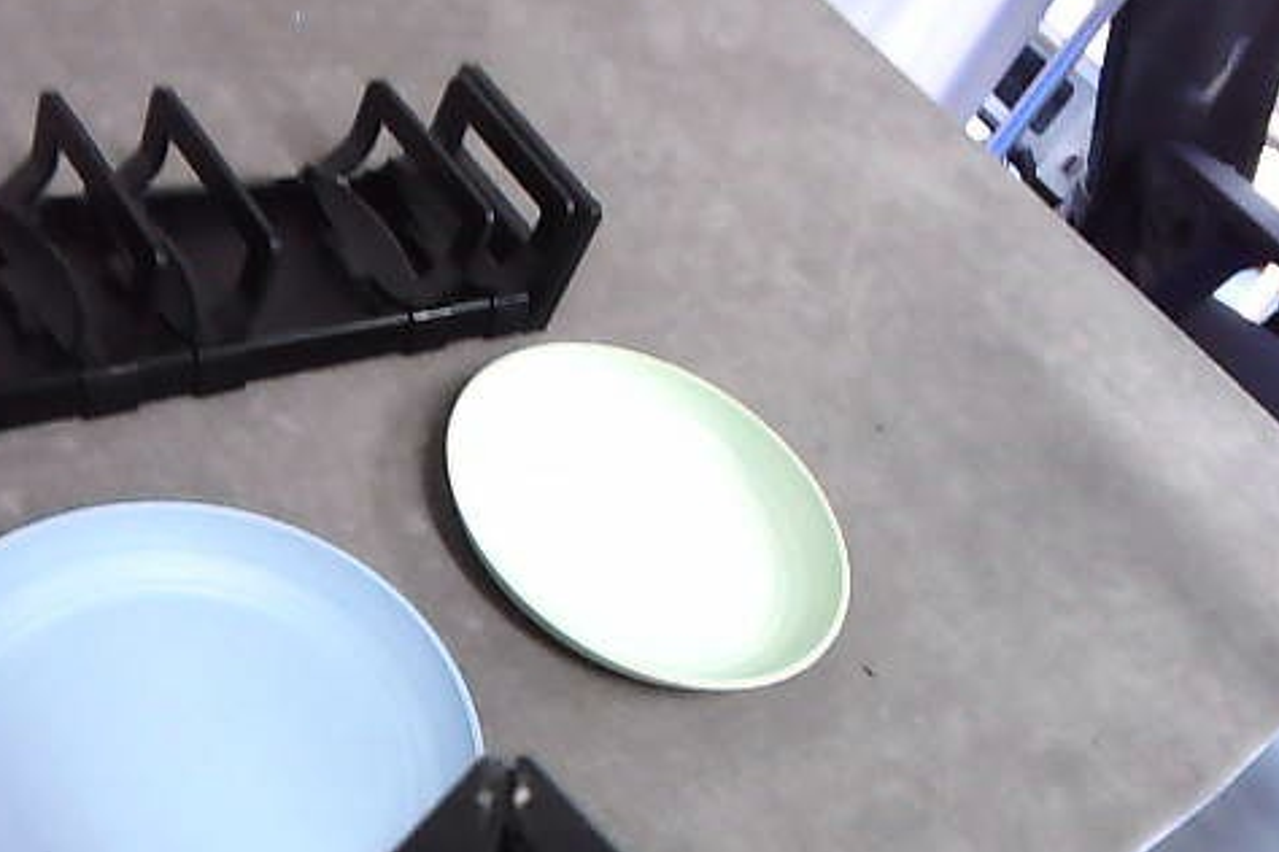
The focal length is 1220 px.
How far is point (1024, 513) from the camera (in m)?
0.691
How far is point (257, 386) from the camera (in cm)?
53.9
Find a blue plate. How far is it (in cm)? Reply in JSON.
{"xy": [163, 723], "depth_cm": 41.9}
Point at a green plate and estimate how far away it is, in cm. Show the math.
Pixel: (635, 508)
Endpoints: (463, 396), (829, 640)
Span in pixels = sqrt((829 - 463)^2 + (640 - 396)^2) = 440 px
Physical span: about 19.7 cm
Depth = focal length * physical span / span in pixels = 1220 * 19.7 / 440 = 54.6 cm
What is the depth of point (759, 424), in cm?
61.8
